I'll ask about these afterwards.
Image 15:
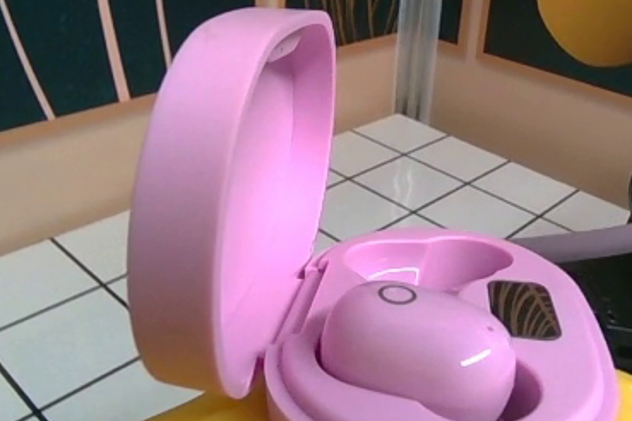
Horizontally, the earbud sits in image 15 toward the right.
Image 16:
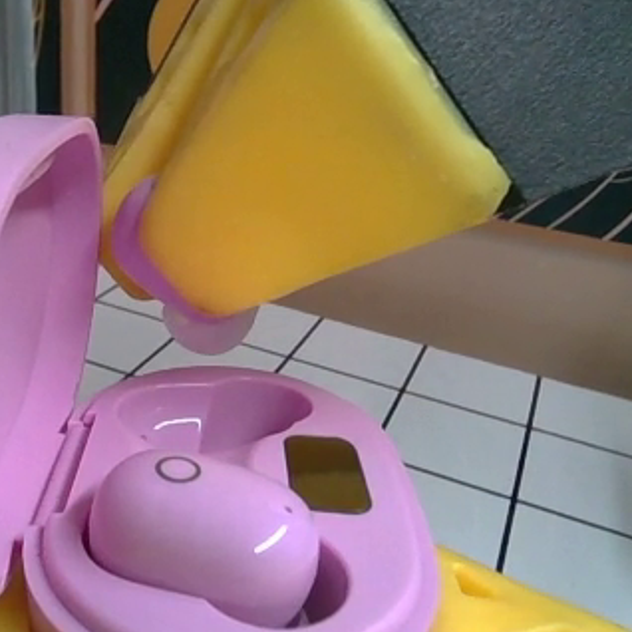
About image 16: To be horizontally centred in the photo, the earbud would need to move right.
